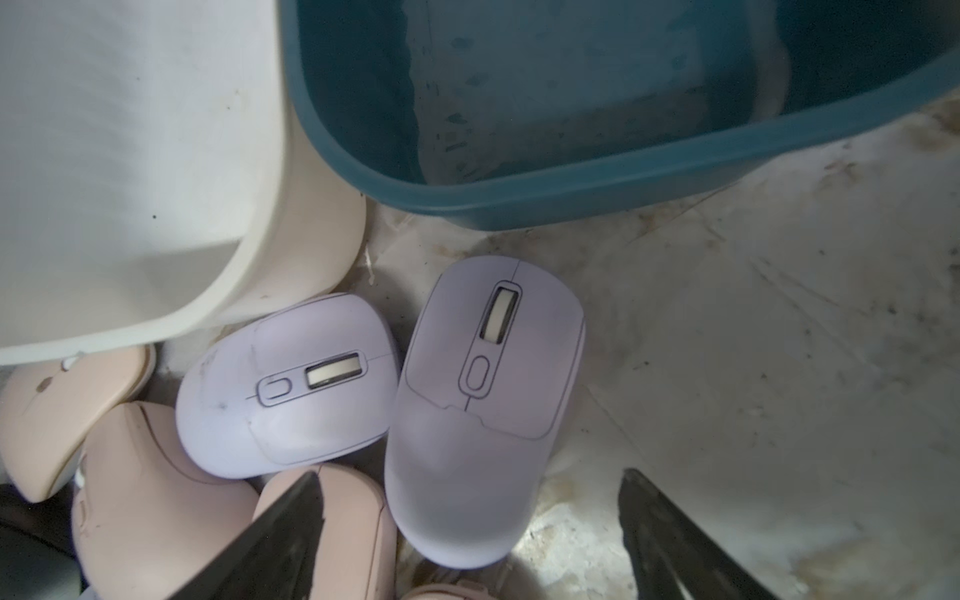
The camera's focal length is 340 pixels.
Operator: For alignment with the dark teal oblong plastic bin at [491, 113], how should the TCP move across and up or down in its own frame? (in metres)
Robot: 0.006 to the right; 0.089 up
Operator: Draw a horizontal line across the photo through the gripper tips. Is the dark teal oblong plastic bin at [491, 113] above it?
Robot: yes
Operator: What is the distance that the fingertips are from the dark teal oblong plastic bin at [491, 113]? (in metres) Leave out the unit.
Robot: 0.132
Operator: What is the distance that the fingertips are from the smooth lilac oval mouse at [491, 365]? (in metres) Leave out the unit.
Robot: 0.033
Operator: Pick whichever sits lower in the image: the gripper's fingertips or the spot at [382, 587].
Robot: the spot at [382, 587]
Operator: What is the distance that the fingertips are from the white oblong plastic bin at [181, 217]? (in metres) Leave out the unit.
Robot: 0.198
